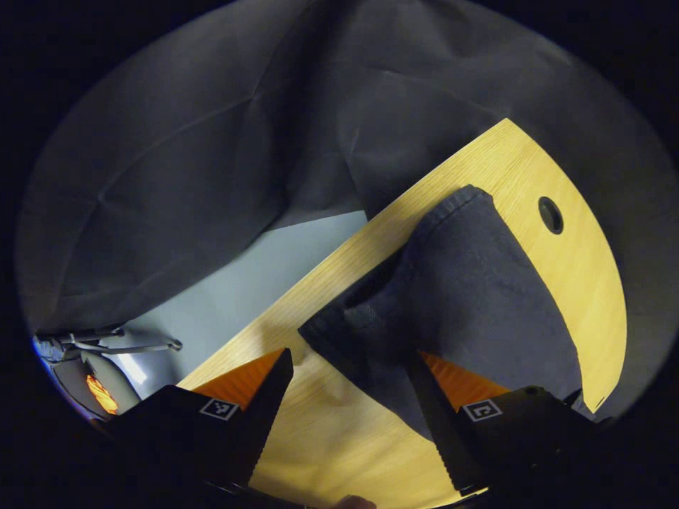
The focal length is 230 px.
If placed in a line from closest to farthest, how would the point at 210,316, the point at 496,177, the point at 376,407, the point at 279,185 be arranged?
the point at 376,407
the point at 496,177
the point at 279,185
the point at 210,316

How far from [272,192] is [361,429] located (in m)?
0.653

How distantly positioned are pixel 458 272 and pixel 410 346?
0.260ft

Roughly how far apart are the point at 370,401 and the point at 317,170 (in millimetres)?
668

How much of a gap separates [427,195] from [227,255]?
742mm

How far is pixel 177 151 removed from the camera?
301mm

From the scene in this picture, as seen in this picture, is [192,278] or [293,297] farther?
[192,278]

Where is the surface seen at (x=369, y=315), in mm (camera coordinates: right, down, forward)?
(22, 52, 162)

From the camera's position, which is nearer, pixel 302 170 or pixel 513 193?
pixel 513 193

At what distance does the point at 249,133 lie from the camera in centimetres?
38.2

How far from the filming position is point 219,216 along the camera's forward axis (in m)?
0.566

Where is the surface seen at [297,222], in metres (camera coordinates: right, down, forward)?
(-0.172, -0.149, 0.901)

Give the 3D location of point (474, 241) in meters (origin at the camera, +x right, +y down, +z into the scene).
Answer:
(0.119, -0.014, 0.174)

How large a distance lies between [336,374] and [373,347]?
4.0 centimetres

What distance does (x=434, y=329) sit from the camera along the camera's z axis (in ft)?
0.526

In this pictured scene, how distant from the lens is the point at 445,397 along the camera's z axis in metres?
0.078

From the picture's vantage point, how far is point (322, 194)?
2.472 ft

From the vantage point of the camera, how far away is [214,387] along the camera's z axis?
8.4 cm

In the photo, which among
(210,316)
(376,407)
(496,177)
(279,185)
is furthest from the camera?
(210,316)

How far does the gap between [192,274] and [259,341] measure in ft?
2.433

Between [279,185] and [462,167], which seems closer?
[462,167]

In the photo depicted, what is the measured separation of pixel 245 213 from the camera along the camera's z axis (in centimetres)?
61.9

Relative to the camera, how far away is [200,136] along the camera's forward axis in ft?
1.007
